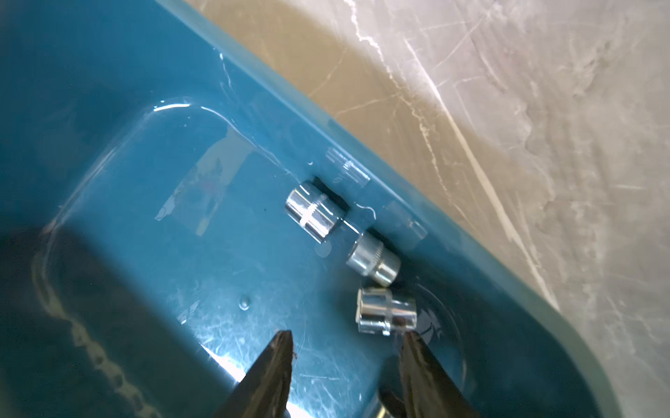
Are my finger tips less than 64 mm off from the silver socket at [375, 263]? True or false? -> true
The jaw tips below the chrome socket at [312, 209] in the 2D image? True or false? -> true
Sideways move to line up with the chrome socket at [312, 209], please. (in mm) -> 13 mm to the left
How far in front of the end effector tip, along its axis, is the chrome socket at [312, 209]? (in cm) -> 3.6 cm
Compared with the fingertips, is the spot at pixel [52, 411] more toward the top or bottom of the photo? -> bottom
